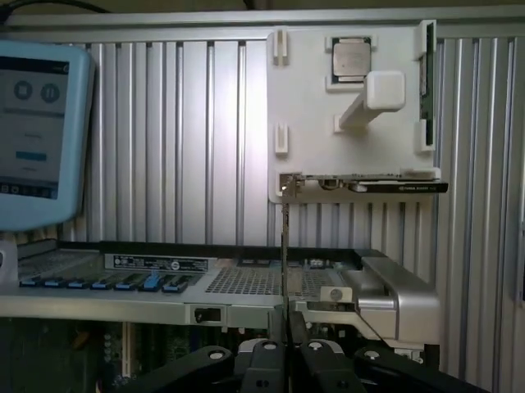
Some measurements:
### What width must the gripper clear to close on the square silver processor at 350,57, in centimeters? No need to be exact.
~4 centimeters.

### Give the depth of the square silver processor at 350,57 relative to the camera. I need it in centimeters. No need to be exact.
~37 centimeters.

